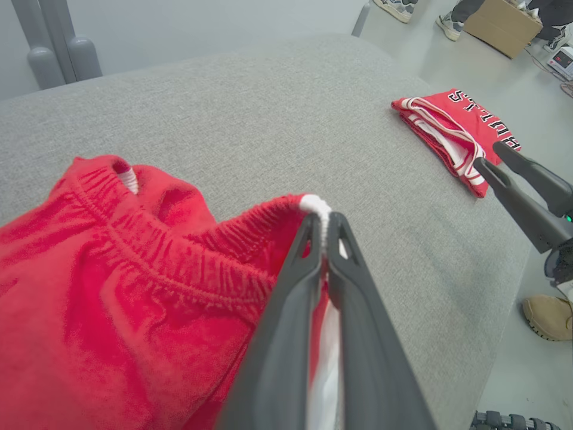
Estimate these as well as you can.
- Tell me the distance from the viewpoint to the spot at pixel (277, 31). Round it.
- 32 in
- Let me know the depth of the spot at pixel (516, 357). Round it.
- 25 in
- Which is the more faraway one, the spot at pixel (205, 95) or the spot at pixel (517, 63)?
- the spot at pixel (517, 63)
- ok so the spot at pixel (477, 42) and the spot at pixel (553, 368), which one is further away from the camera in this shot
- the spot at pixel (477, 42)
